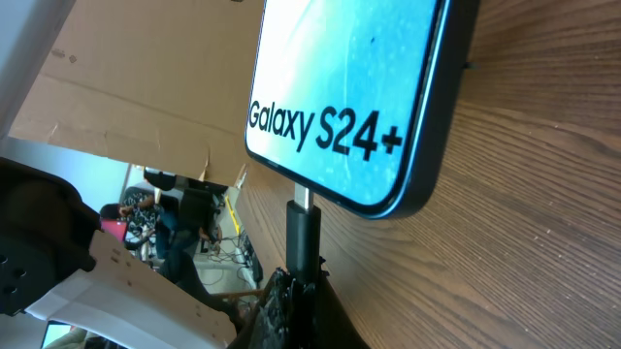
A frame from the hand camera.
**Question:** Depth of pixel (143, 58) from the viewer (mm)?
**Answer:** Approximately 697mm

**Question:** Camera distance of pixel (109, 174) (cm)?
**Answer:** Approximately 337.0cm

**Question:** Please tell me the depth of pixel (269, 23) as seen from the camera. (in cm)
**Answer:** Approximately 9.7cm

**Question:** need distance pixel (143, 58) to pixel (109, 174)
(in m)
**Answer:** Approximately 3.219m

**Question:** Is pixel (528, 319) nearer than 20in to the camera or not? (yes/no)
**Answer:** Yes

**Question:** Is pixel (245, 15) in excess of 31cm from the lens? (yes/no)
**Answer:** Yes

